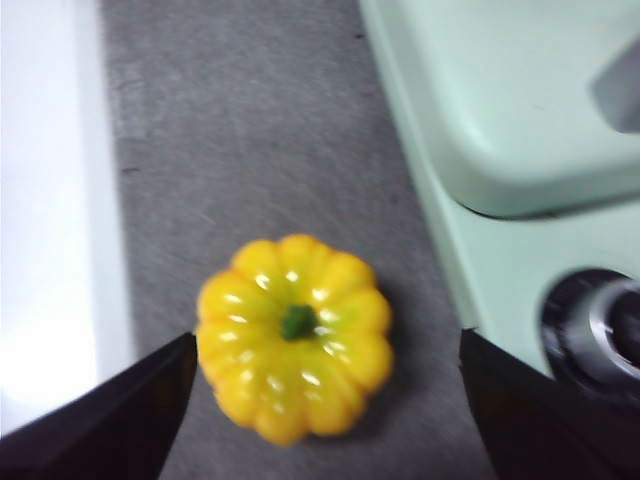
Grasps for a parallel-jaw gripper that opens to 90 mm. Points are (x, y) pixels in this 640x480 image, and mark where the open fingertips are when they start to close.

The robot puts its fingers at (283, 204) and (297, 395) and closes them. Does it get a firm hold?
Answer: No

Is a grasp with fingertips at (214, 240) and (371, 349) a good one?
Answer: No

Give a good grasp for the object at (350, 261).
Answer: [[199, 375], [393, 295]]

